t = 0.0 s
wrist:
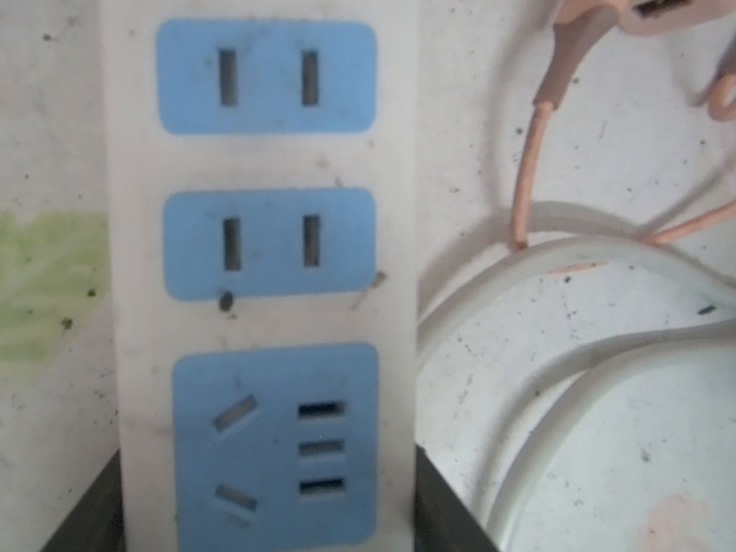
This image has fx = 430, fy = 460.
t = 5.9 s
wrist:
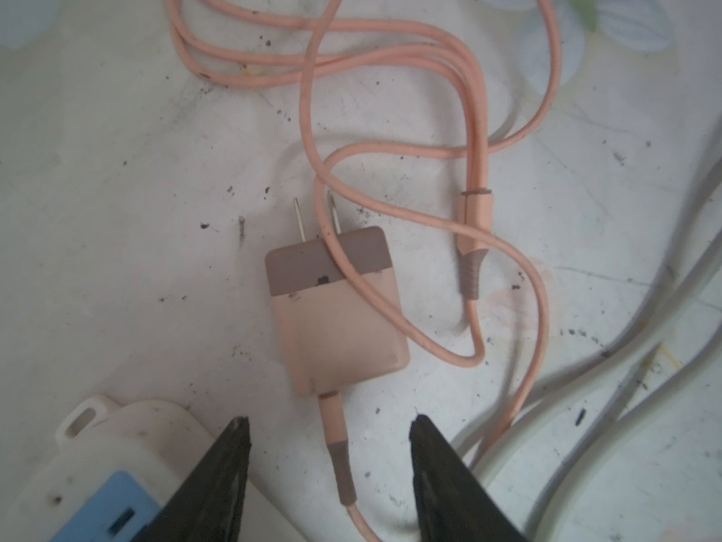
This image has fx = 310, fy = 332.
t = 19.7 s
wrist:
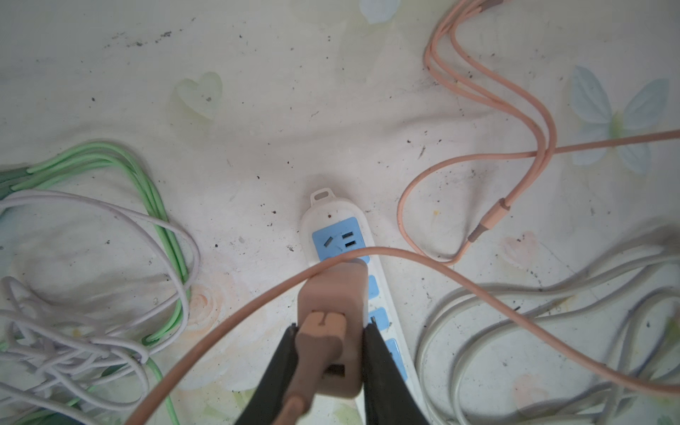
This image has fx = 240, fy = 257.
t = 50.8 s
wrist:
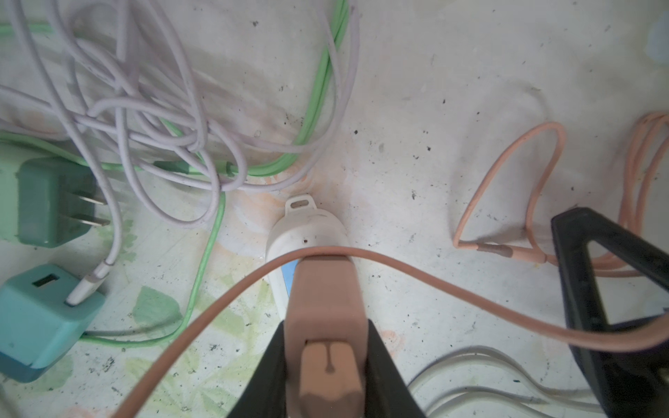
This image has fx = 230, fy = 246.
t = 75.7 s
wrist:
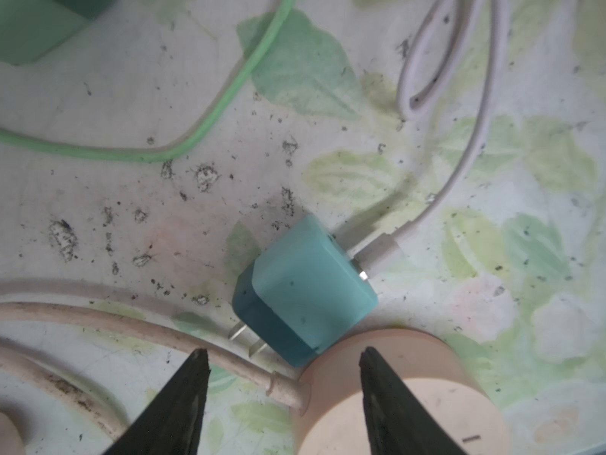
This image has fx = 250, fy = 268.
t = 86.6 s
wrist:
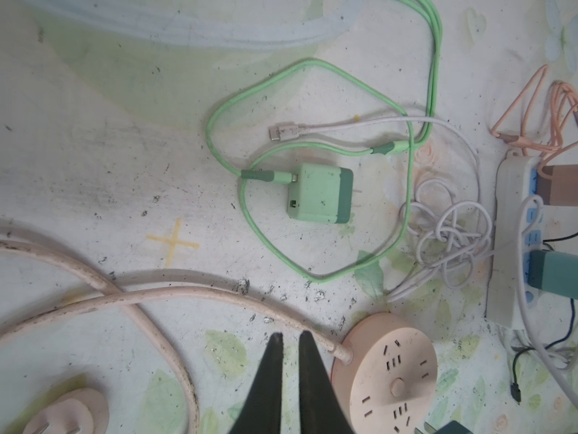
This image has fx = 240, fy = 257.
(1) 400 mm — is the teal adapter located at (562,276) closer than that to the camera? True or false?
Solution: true
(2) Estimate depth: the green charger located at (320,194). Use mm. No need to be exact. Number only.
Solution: 179
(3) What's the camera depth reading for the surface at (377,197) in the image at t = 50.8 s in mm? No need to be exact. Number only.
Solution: 161
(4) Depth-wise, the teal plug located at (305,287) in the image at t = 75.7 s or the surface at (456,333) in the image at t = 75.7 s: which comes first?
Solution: teal plug located at (305,287) in the image at t = 75.7 s
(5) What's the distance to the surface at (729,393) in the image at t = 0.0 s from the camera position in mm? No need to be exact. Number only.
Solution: 186
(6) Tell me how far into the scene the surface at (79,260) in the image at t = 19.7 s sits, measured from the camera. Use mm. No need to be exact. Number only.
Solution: 181
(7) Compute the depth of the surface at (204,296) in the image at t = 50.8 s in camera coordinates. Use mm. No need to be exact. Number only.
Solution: 163
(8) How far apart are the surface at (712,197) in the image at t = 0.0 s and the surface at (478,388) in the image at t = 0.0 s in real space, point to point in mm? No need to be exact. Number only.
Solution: 100
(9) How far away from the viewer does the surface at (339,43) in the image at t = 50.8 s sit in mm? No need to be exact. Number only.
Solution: 135
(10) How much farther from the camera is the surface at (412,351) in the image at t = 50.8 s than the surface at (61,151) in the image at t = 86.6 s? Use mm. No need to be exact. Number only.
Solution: 53
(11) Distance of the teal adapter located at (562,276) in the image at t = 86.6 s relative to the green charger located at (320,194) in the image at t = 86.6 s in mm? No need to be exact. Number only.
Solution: 288
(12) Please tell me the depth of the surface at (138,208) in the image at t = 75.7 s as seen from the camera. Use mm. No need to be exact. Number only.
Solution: 106
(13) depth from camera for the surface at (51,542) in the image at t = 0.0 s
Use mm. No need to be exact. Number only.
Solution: 59
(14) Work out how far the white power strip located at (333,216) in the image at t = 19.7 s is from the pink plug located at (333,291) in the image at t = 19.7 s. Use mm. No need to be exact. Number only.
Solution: 84
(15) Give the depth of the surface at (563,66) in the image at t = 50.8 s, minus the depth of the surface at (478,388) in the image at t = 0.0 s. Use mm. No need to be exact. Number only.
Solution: 22
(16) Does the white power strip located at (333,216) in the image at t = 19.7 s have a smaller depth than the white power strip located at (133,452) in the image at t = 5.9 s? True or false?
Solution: false
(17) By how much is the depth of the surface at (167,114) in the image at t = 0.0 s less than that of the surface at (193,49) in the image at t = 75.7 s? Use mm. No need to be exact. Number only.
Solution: 32
